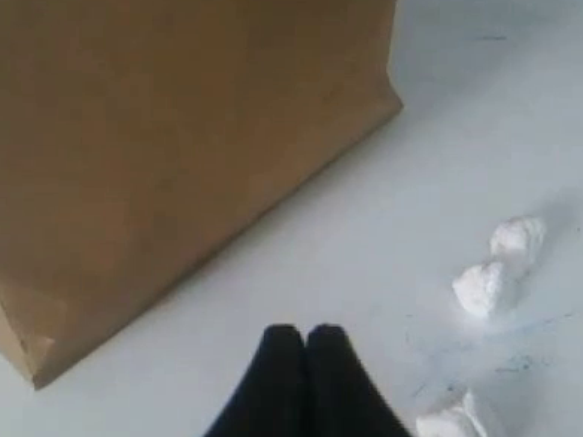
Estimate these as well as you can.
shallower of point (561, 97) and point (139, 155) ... point (139, 155)
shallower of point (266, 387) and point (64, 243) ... point (266, 387)
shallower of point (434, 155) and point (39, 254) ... point (39, 254)
